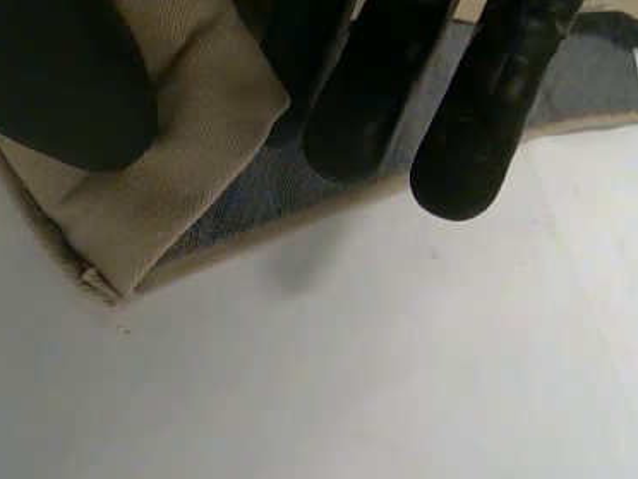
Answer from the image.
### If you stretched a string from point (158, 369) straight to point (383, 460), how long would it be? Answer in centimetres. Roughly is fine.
6

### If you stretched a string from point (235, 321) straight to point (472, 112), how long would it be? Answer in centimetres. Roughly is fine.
7

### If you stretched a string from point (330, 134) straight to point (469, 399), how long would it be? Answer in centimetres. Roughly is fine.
9

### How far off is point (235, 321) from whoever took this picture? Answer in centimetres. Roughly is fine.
15

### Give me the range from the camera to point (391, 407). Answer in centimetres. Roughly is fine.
17

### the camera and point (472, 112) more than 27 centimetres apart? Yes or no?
no

